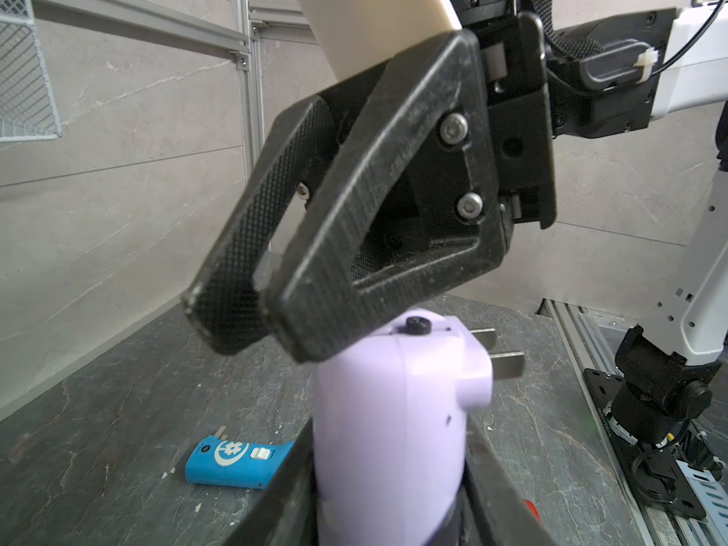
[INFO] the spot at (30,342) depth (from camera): 17 in
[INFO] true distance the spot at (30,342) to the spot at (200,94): 17 in
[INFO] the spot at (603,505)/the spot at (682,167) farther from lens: the spot at (682,167)
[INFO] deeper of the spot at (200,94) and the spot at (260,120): the spot at (260,120)
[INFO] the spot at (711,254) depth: 11 in
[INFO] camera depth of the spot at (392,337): 3 in
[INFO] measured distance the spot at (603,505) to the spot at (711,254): 11 in
